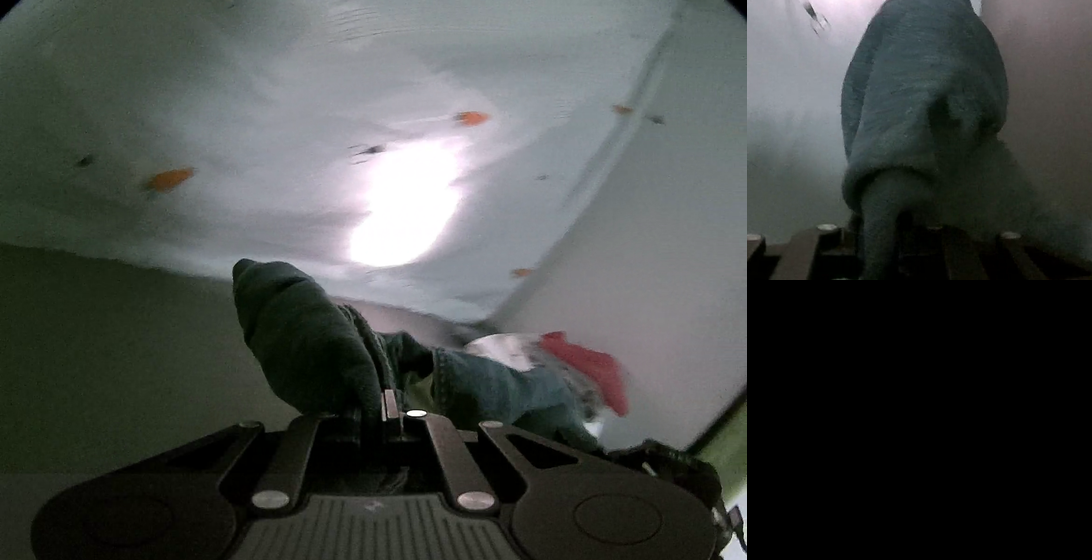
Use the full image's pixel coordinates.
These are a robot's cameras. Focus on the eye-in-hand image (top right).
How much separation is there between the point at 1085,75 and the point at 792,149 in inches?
19.65

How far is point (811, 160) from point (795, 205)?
0.110 meters

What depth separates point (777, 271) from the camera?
7.0 cm

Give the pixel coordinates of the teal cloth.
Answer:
[923, 81]

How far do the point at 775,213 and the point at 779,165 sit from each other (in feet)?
0.383

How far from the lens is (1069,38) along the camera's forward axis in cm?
33.6

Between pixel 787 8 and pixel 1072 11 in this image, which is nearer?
pixel 1072 11

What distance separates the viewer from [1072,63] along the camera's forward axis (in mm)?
332

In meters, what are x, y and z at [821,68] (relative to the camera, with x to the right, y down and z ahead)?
(-0.161, -0.117, 0.561)

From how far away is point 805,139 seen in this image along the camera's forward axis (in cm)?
61.1

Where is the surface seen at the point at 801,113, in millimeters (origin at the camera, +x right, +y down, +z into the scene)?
(-203, -44, 589)

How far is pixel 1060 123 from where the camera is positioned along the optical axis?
1.164 feet

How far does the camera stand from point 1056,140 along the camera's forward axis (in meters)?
0.360

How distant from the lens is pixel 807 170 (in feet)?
2.095

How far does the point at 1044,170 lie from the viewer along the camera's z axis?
1.247ft

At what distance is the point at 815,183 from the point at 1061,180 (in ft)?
1.521
